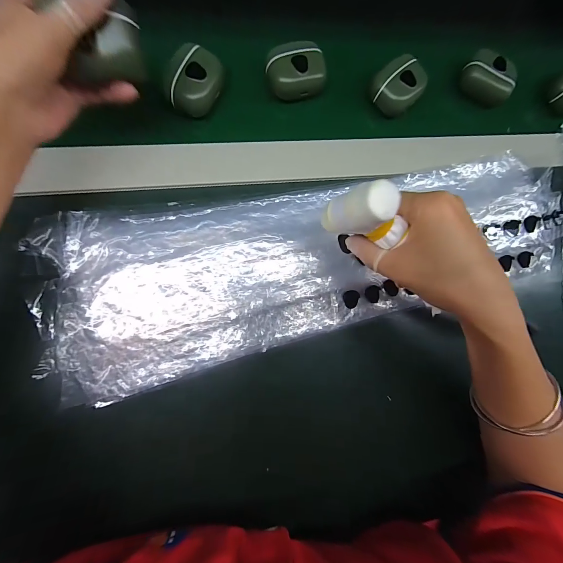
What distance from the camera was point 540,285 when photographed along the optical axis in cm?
30.7

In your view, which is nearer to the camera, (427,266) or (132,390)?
(427,266)

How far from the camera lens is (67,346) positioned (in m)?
0.24

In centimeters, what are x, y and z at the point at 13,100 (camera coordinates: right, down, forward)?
(-15.9, -10.6, 17.6)

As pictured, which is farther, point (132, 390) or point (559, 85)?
point (559, 85)

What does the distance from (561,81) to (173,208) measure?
1.503ft

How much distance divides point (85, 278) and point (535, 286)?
0.45 meters

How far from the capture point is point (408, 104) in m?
0.30

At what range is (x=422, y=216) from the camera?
17.1cm

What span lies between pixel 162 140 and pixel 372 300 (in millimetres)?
265

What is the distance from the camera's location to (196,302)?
0.26 m

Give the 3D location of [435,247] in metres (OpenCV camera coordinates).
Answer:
(0.093, -0.020, 0.168)

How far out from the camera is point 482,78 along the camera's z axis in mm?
310

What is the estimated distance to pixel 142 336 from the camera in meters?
0.25

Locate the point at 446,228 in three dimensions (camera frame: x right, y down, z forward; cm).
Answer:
(9.7, -3.0, 16.2)

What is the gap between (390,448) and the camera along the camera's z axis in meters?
0.34

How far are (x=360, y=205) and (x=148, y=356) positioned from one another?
214 millimetres

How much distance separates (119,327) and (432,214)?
253 mm

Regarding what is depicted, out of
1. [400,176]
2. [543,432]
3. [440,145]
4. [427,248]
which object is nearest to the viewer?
[427,248]

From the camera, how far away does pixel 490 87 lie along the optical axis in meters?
0.31

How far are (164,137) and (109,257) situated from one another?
13.5 centimetres

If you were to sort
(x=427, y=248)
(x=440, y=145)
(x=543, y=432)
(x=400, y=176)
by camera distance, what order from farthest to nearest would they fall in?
(x=440, y=145) → (x=400, y=176) → (x=543, y=432) → (x=427, y=248)
